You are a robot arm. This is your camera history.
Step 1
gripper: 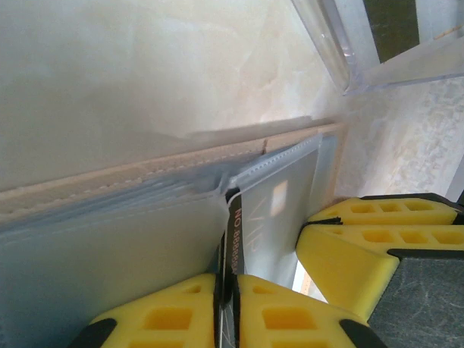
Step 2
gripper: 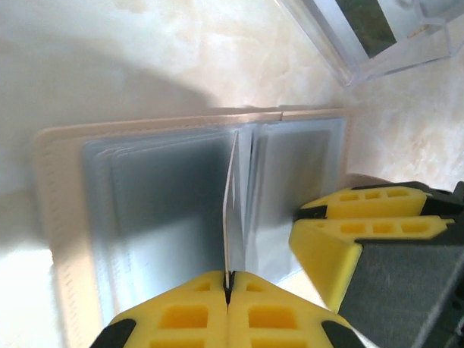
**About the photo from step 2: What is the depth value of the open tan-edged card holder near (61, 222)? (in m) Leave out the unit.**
0.098

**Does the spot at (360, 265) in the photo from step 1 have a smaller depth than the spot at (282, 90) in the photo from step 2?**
yes

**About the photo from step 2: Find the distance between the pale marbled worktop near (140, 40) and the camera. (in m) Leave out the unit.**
0.097

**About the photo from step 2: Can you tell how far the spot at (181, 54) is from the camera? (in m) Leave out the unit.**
0.107

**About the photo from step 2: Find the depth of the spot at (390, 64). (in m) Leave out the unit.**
0.150

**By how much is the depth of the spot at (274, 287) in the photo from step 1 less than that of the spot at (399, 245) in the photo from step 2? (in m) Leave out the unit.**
0.030

